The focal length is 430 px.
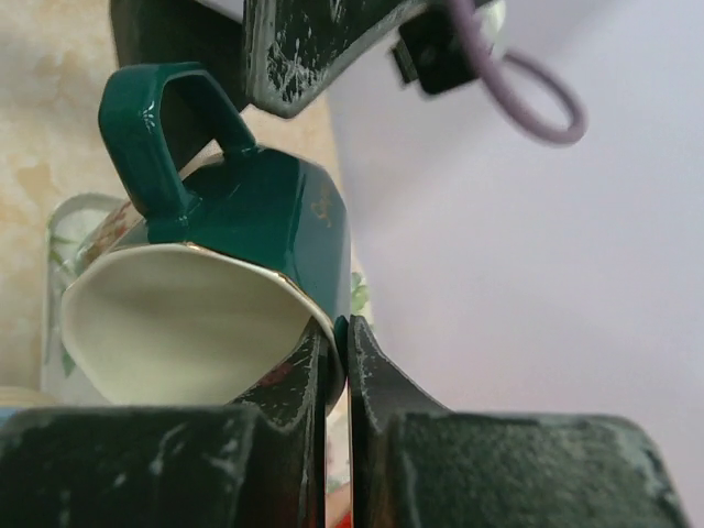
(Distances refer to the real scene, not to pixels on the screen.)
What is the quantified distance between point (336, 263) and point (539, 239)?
507 millimetres

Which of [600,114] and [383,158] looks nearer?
[600,114]

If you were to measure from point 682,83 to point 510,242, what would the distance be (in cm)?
27.0

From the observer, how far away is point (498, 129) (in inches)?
24.61

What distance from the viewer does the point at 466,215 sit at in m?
0.638

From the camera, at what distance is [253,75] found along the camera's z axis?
95 millimetres

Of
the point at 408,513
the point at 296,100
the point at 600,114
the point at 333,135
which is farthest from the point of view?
the point at 333,135

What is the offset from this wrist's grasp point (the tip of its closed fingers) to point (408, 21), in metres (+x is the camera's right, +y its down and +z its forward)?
(0.033, -0.146, 0.070)

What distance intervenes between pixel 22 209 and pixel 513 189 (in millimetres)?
559

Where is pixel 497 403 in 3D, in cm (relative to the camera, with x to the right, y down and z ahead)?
(19.9, 18.5, 58.6)

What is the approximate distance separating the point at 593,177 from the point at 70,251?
1.927 ft

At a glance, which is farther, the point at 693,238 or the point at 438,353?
the point at 438,353

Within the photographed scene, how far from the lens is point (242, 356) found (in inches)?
5.80

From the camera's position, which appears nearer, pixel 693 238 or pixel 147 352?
pixel 147 352

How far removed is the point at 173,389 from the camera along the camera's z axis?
0.145 m

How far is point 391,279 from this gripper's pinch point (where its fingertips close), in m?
0.551

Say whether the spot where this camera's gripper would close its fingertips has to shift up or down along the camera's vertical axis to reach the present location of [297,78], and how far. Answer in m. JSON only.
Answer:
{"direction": "up", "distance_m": 0.065}

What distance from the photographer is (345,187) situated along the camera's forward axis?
0.762 m

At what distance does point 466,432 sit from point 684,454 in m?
0.601

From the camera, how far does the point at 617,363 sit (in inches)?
20.29

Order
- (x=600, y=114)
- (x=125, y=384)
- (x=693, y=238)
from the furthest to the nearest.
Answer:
(x=600, y=114)
(x=693, y=238)
(x=125, y=384)

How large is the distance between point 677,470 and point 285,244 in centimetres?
56.8

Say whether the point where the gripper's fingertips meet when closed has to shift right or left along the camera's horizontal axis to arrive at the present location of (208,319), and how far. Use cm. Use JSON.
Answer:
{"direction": "left", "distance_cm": 4.3}

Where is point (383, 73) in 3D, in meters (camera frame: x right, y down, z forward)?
(0.055, -0.338, 0.746)

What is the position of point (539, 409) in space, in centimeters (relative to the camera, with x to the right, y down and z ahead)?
(24.4, 18.5, 55.7)

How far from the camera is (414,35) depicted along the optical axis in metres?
0.222

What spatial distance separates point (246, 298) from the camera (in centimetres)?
13.3
